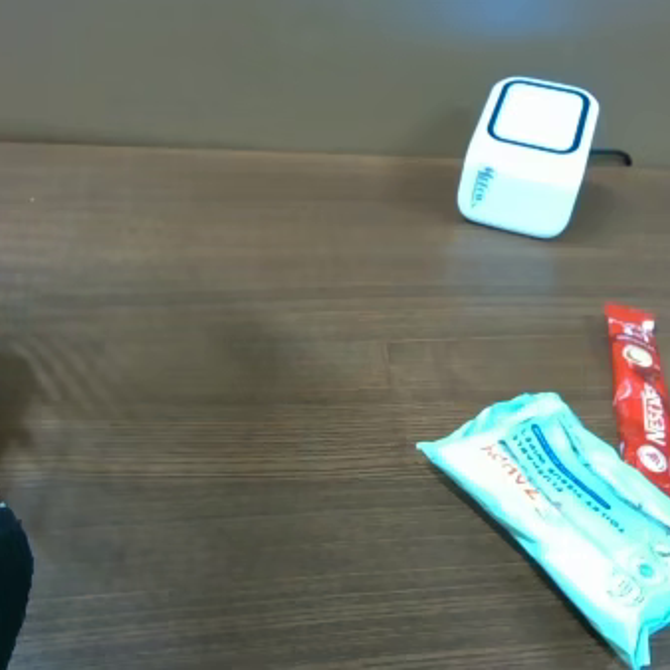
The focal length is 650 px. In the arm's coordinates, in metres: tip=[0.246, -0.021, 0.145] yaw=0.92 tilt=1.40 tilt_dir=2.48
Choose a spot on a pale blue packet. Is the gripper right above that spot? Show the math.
Pale blue packet: at (593, 522)
Spot straight below the gripper: below the image
Offset right in the image ≈ 0.110 m
Offset up in the image ≈ 0.109 m
Image right, in the arm's axes = (cos(yaw), sin(yaw)) = (cos(0.92), sin(0.92)) = (0.606, 0.796)
Image up, in the arm's axes = (-sin(yaw), cos(yaw)) = (-0.796, 0.606)
Move = offset right * image right + offset up * image up = 0.110 * (0.606, 0.796) + 0.109 * (-0.796, 0.606) = (-0.020, 0.154) m
Goal = tip + move = (0.246, -0.021) + (-0.020, 0.154) = (0.226, 0.133) m
Distance to move = sqrt((-0.020)^2 + 0.154^2) = 0.155 m
Lined up (within 0.02 m)? 0.155 >= 0.02, so no
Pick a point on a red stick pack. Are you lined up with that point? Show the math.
Red stick pack: at (643, 403)
Spot straight below the gripper: below the image
Offset right in the image ≈ 0.167 m
Offset up in the image ≈ 0.196 m
Image right, in the arm's axes = (cos(yaw), sin(yaw)) = (cos(0.92), sin(0.92)) = (0.606, 0.796)
Image up, in the arm's axes = (-sin(yaw), cos(yaw)) = (-0.796, 0.606)
Move = offset right * image right + offset up * image up = 0.167 * (0.606, 0.796) + 0.196 * (-0.796, 0.606) = (-0.055, 0.252) m
Goal = tip + move = (0.246, -0.021) + (-0.055, 0.252) = (0.191, 0.231) m
Distance to move = sqrt((-0.055)^2 + 0.252^2) = 0.258 m
Lined up (within 0.02 m)? 0.258 >= 0.02, so no
